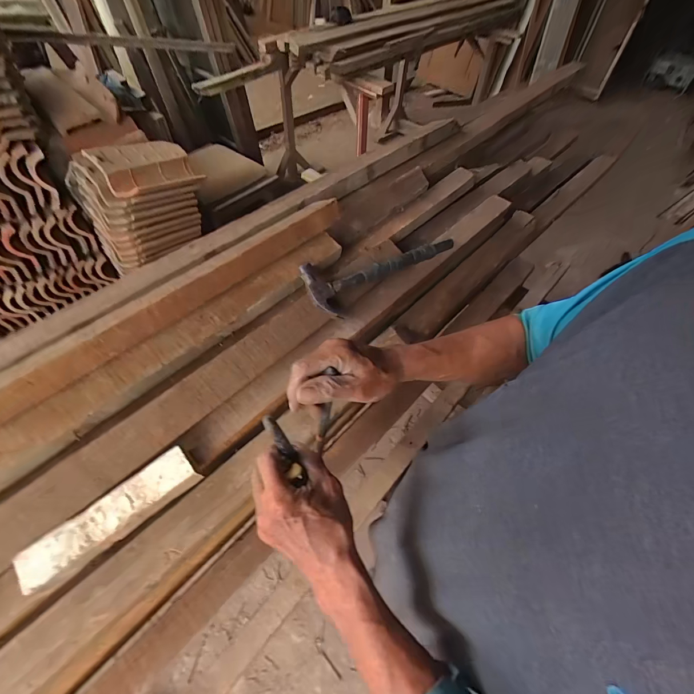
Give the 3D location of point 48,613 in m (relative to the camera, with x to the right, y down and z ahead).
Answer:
(-0.331, 0.296, 0.364)

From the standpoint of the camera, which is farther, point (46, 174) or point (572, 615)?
point (46, 174)

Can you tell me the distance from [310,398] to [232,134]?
96.71 inches

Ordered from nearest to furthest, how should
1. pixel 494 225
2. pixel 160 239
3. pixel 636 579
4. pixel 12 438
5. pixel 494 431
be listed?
pixel 636 579, pixel 494 431, pixel 12 438, pixel 494 225, pixel 160 239

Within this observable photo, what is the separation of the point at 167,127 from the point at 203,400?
84.27 inches

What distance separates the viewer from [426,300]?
720 mm

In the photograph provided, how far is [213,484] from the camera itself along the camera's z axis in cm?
44.8

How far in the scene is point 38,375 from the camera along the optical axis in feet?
1.320

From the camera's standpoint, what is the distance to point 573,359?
0.252 m

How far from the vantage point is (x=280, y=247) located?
561 mm

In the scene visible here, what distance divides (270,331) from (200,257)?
0.197 m

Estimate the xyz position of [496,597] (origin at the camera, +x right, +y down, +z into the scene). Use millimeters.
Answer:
(104, 174, 229)

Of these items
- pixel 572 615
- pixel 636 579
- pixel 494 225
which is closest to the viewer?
pixel 636 579

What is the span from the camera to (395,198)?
0.770 metres

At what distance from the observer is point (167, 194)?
1.202 metres

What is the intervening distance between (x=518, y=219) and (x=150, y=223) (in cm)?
126.2

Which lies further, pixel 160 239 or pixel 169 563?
pixel 160 239

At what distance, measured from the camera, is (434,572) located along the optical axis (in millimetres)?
313

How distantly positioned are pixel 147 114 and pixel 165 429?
2106 mm

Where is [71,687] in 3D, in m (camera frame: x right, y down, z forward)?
(-0.341, 0.421, 0.406)

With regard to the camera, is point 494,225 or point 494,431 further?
point 494,225

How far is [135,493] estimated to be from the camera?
406 millimetres

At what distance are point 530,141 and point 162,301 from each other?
156.1cm
